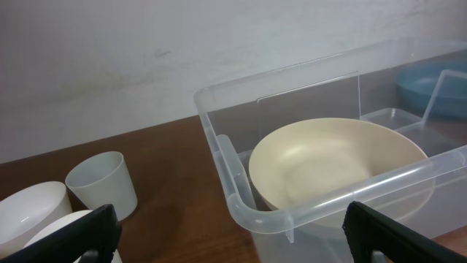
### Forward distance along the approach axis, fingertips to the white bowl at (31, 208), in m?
0.206 m

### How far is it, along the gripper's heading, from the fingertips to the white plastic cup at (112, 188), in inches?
6.8 in

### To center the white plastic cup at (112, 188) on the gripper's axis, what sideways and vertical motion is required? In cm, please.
16.0 cm left, 13.1 cm down

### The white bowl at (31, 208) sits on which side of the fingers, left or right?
left

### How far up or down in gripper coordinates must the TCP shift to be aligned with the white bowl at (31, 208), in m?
0.197 m down

